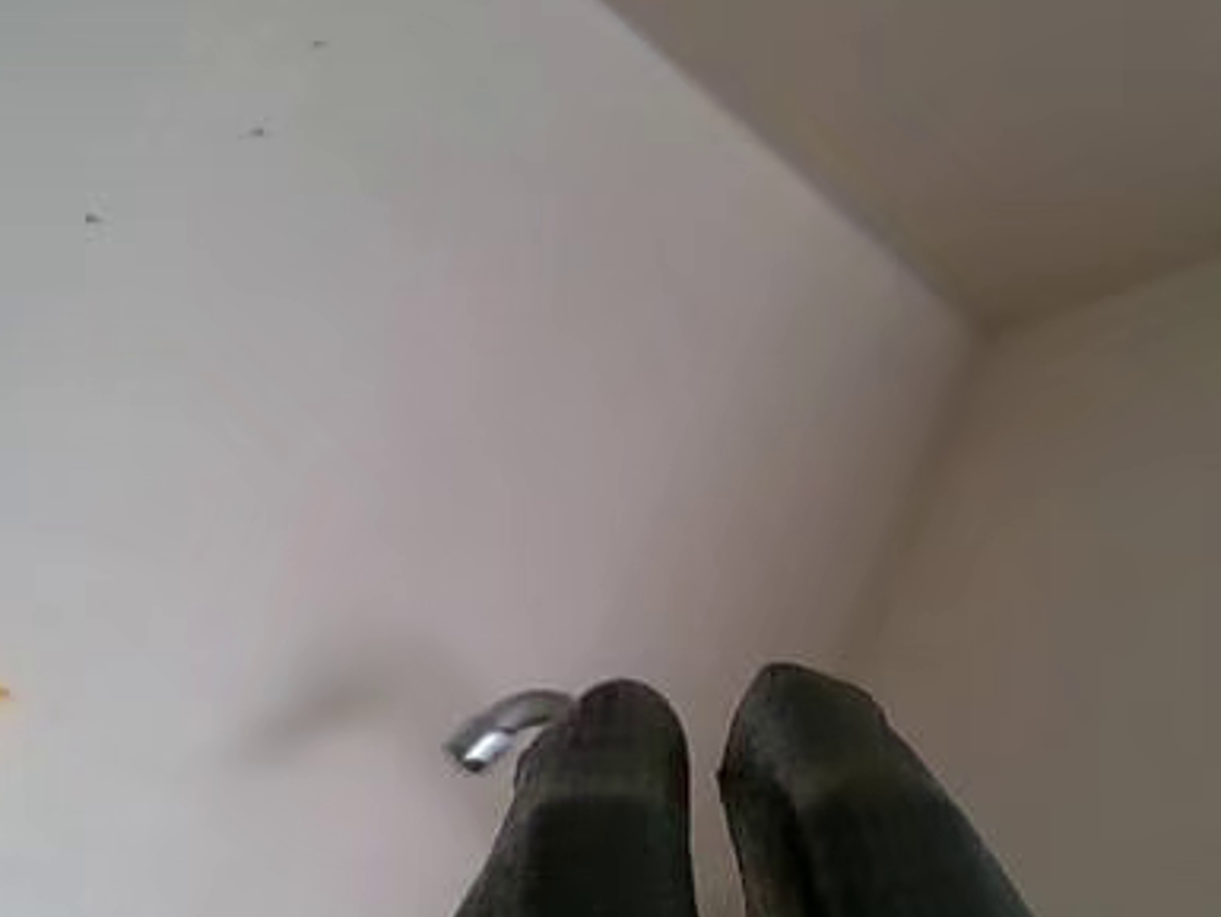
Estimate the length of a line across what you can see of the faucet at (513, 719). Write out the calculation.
True span ≈ 5.8 cm
Edges: (455, 759), (552, 693)
Span in the image = sqrt((552 - 455)^2 + (759 - 693)^2) = 117 px
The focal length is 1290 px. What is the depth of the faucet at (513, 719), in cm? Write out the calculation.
Distance from the camera = focal length * true span / span in the image = 1290 * 5.8 / 117 = 63.9 cm
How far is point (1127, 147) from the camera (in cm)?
74.5
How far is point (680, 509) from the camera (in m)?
0.85
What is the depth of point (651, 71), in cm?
85.2
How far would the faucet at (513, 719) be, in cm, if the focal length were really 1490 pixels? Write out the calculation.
Distance from the camera = focal length * true span / span in the image = 1490 * 5.8 / 117 = 73.9 cm
